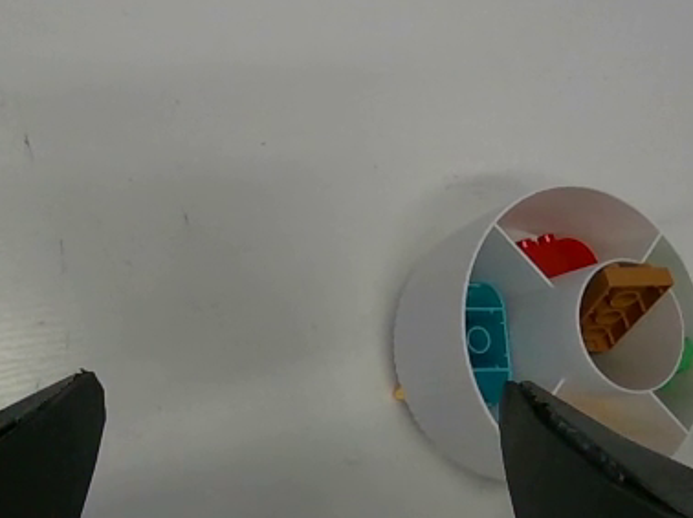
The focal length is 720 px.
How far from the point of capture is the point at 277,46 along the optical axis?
1.386 feet

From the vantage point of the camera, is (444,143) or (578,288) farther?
(444,143)

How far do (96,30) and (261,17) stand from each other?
0.09 m

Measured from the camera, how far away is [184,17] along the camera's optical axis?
404 mm

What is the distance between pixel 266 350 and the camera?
0.38 m

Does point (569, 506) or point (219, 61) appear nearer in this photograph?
point (569, 506)

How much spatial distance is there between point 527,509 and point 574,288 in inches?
8.17

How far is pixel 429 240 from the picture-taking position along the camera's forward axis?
1.418 feet

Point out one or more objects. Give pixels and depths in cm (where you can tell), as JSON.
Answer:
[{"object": "teal lego", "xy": [483, 339], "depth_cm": 35.4}, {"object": "brown-orange lego", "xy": [624, 306], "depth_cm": 33.8}, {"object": "red lego", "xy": [556, 253], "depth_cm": 38.9}, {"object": "green lego", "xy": [686, 354]}]

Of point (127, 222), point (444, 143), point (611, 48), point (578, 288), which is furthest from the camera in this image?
point (611, 48)

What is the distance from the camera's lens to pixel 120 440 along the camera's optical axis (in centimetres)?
33.9

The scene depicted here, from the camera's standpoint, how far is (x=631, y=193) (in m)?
0.50

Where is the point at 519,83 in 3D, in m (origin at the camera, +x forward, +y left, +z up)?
(0.487, -0.115, 0.116)

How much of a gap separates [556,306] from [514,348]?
3.4 centimetres

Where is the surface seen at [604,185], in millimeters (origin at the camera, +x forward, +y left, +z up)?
(495, -175, 49)

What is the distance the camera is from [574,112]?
50.0 centimetres

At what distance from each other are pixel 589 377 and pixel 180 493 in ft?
0.66

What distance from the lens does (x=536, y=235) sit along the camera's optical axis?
390 millimetres
